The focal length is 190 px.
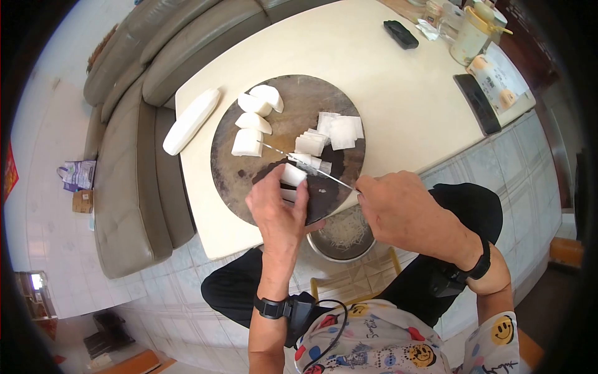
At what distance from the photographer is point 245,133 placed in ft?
1.09

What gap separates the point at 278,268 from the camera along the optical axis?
26.9cm

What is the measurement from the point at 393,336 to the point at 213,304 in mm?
460

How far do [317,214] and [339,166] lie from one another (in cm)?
8.8

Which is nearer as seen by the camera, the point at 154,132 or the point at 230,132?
the point at 230,132

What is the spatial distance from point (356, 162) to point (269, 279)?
0.23 metres

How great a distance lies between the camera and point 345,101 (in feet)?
1.01

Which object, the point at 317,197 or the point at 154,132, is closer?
the point at 317,197

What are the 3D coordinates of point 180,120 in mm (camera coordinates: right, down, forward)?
(-301, -196, 396)

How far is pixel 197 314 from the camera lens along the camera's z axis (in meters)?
1.00

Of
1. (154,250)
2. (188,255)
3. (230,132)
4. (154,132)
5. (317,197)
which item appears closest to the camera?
(317,197)

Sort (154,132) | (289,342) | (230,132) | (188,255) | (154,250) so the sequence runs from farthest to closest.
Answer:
(188,255) > (154,132) > (154,250) > (289,342) > (230,132)

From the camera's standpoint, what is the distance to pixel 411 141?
0.31 meters

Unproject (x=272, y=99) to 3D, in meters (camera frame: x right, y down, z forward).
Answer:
(-0.043, -0.171, 0.301)

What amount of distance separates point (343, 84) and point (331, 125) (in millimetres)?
142

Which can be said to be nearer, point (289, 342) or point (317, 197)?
point (317, 197)

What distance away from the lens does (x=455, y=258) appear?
0.462 feet

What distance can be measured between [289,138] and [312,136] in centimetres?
4.7

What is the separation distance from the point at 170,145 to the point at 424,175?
36.69 inches

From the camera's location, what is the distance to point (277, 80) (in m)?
0.35

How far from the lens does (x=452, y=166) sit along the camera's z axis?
665 mm

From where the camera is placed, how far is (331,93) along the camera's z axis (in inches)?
12.54

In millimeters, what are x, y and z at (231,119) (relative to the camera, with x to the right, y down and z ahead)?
(-142, -166, 369)
